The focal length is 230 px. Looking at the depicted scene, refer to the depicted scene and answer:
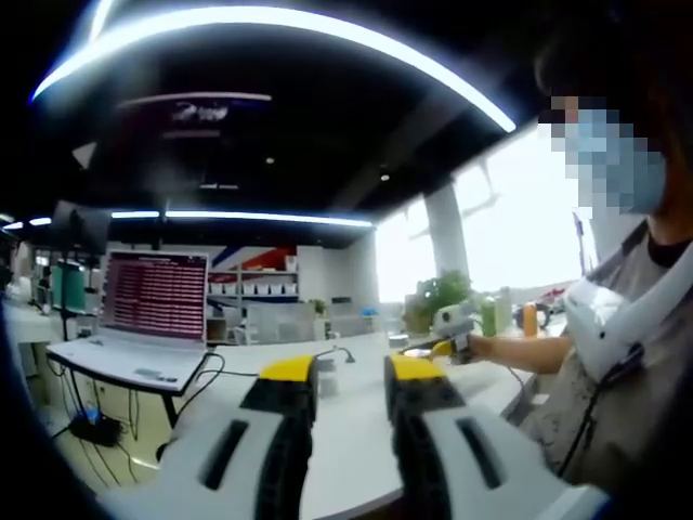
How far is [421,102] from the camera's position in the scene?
1864mm

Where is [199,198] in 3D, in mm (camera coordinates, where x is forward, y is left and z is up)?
(3276, 2714, 1048)

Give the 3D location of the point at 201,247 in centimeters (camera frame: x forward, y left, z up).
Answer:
(461.5, 363.4, 23.9)

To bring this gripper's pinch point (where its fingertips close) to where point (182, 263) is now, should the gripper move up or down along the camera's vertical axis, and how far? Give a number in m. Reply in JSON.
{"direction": "up", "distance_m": 0.034}

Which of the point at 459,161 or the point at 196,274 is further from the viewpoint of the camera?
the point at 459,161

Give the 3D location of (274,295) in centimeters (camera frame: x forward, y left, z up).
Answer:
(506.8, 181.9, -89.3)

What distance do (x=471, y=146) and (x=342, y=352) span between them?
296.4 cm

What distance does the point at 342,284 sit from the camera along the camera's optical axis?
5862 mm

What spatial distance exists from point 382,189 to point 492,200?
6.011ft

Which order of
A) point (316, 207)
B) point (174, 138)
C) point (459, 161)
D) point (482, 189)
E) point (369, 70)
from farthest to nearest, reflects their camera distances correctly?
point (316, 207)
point (459, 161)
point (482, 189)
point (369, 70)
point (174, 138)

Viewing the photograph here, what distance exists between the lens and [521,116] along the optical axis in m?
1.766

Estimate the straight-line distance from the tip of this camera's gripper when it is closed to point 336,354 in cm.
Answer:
88.5

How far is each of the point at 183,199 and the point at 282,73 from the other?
3.020 metres

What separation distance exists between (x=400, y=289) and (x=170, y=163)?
4.155 m

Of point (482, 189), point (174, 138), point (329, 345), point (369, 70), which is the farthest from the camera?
point (482, 189)

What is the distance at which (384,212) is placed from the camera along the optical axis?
14.780 feet

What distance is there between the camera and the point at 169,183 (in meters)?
0.412

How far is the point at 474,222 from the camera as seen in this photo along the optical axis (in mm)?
2695

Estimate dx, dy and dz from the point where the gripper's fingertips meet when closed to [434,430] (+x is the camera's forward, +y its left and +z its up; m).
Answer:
(-0.072, -0.029, -0.004)

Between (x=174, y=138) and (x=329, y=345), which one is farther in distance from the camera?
(x=329, y=345)

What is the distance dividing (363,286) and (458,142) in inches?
151.45

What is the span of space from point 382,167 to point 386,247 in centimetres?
199.7

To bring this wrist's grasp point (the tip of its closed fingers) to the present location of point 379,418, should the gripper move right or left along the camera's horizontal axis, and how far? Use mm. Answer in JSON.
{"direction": "right", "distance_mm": 55}

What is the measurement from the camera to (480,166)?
2.528m

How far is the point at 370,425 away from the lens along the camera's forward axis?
1.046 feet

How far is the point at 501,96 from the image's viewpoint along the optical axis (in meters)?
1.596

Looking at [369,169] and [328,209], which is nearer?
[369,169]
